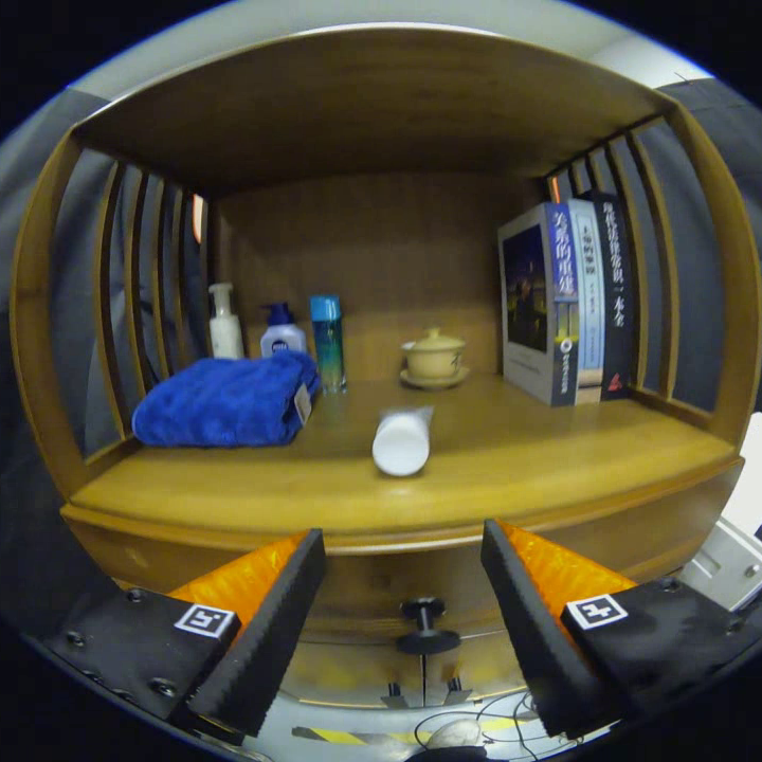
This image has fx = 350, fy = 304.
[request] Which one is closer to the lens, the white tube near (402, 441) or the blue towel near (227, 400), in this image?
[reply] The white tube
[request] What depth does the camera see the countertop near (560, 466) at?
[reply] About 9.6 inches
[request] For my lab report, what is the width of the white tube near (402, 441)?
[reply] About 1.6 inches
